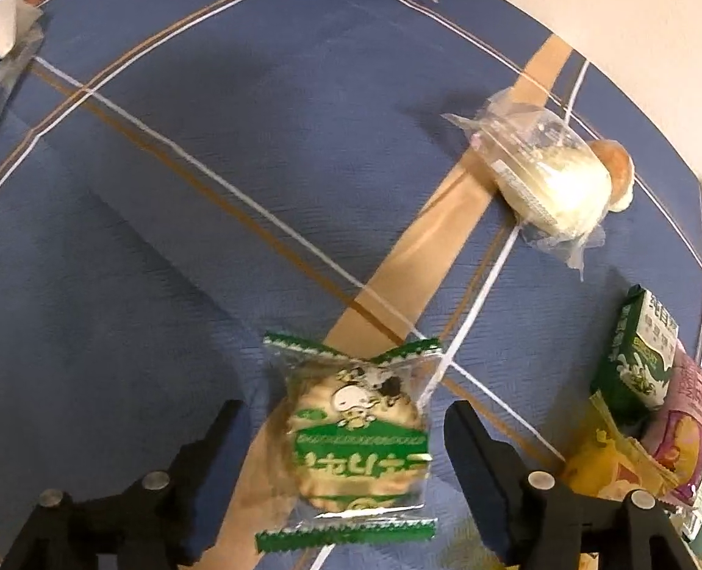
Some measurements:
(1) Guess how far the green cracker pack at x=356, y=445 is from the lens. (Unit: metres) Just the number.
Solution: 0.114
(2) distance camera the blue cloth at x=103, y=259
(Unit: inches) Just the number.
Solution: 5.2
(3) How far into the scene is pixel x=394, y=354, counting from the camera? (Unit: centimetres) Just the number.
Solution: 14.3
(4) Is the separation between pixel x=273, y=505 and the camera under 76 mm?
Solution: No.
